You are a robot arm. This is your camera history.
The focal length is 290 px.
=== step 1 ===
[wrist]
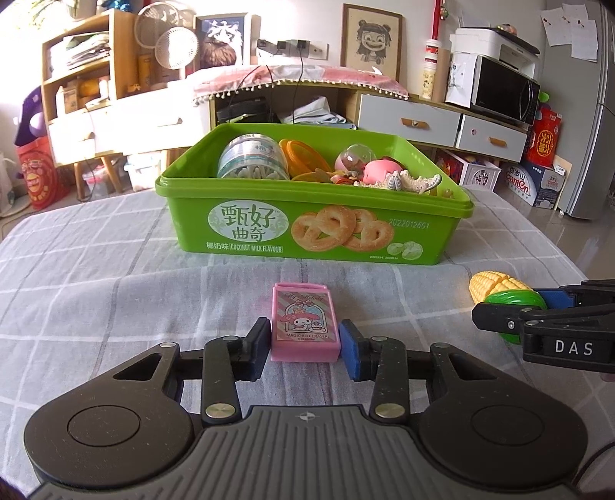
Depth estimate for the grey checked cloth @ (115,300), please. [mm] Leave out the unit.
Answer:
178
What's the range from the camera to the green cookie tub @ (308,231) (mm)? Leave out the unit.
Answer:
216
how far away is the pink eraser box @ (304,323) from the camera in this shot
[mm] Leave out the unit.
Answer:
152
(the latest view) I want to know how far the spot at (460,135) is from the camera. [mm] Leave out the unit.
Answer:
1067
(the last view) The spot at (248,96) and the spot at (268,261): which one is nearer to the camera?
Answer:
spot at (268,261)
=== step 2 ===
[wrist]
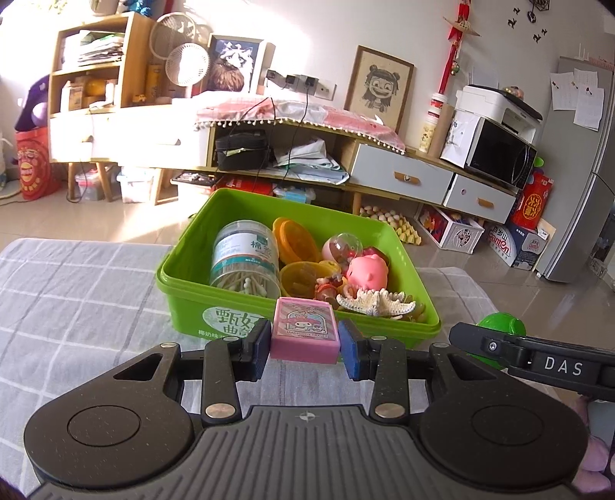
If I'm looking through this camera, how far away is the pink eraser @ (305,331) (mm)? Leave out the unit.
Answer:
144
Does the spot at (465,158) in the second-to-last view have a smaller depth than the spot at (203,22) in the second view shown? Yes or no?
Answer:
no
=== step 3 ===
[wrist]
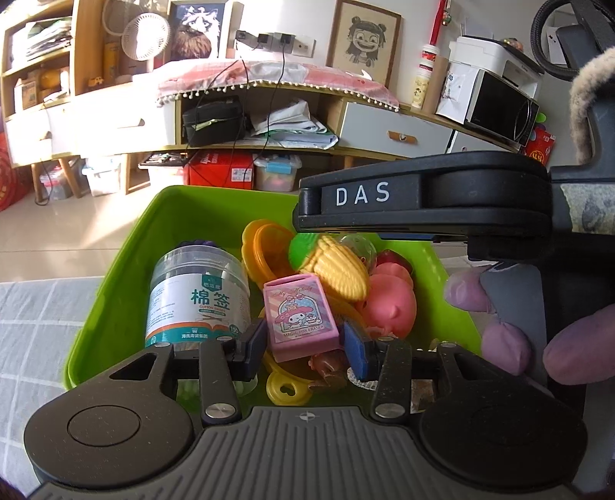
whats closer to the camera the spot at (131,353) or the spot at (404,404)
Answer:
spot at (404,404)
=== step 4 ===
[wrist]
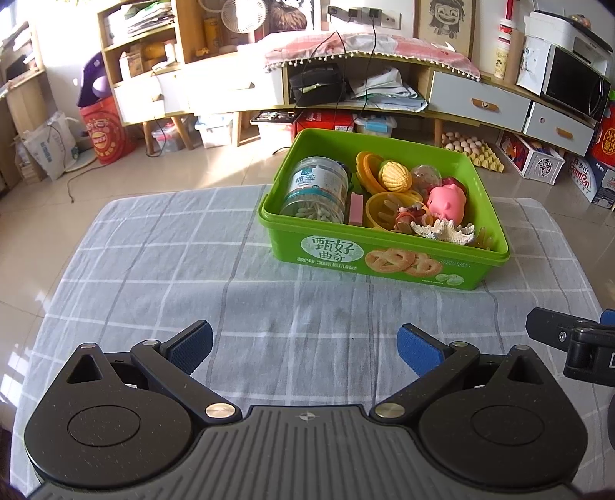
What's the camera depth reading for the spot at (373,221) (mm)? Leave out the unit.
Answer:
303
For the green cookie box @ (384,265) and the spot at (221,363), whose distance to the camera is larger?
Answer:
green cookie box @ (384,265)
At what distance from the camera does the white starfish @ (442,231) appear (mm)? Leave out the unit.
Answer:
251
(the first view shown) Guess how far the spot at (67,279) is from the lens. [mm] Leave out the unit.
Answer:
191
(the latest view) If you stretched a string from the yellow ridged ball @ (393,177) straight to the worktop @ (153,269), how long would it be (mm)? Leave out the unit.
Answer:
308
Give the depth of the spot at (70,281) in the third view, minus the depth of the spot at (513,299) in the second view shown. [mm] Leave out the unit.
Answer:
-904
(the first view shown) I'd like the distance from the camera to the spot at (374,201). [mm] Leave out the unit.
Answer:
192
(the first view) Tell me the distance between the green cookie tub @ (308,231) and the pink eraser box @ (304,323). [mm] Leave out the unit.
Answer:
85
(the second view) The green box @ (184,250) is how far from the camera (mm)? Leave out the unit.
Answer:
258
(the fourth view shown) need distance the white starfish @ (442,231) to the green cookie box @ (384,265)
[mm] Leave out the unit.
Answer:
68
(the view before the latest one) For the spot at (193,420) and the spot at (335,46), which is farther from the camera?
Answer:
spot at (335,46)
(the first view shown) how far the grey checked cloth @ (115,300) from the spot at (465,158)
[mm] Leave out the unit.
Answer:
1480
